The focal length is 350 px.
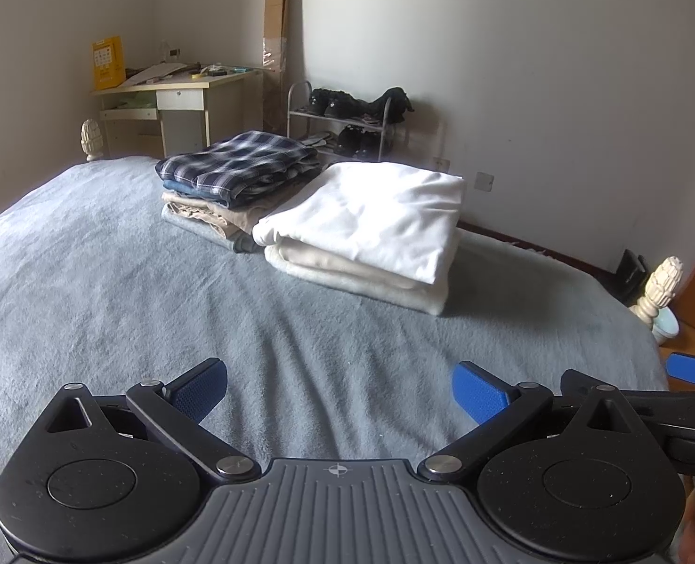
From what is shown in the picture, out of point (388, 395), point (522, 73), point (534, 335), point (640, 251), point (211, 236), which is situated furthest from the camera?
point (640, 251)

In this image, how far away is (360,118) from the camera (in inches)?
55.66

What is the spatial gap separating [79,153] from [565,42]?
7.912 ft

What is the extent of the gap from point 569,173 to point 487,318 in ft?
4.464

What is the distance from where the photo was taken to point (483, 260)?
27.17 inches

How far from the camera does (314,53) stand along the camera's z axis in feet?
4.647

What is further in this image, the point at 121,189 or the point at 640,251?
the point at 640,251

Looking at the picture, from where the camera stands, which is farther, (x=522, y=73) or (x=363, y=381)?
(x=522, y=73)

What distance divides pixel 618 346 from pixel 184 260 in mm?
827

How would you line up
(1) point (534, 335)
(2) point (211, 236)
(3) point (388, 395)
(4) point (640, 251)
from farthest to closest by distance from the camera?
(4) point (640, 251)
(2) point (211, 236)
(1) point (534, 335)
(3) point (388, 395)

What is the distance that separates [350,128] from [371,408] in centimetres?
135.8

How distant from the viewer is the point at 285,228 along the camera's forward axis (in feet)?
1.669

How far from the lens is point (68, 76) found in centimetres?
109.3

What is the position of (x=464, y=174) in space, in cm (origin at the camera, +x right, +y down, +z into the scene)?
(57.3, -52.5, 161.1)

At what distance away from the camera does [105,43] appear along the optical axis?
1101mm

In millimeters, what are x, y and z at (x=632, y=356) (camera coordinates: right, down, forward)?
(551, 143, 504)

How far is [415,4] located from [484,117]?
61.3 cm

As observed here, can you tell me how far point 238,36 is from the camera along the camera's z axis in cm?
139.6

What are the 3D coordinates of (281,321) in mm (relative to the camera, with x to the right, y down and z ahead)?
(-95, 57, 504)

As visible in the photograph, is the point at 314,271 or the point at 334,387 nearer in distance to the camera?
the point at 334,387

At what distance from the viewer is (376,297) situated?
0.556 m

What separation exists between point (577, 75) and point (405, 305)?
58.77 inches

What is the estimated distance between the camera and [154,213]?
0.673 meters
